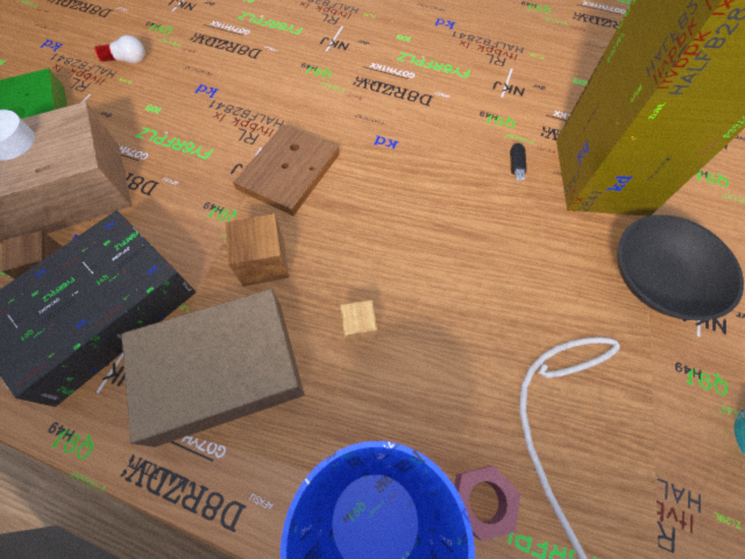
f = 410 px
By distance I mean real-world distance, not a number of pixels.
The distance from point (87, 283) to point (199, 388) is 12.3 centimeters.
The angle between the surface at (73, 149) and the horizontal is 0 degrees.
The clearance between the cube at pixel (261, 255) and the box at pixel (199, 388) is 2.4 centimeters.
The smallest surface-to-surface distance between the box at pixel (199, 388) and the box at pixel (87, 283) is 0.9 centimeters.
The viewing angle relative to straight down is 26 degrees.
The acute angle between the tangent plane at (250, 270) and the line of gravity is 0 degrees.
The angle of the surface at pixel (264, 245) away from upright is 90 degrees.
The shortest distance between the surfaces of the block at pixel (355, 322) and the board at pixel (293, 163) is 11.0 centimeters.
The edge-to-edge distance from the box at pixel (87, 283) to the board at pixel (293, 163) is 9.2 centimeters.
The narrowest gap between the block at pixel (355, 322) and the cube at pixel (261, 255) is 5.8 centimeters.
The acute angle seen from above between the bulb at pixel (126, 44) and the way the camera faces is 77 degrees.
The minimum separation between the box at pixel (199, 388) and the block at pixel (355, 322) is 4.2 centimeters.
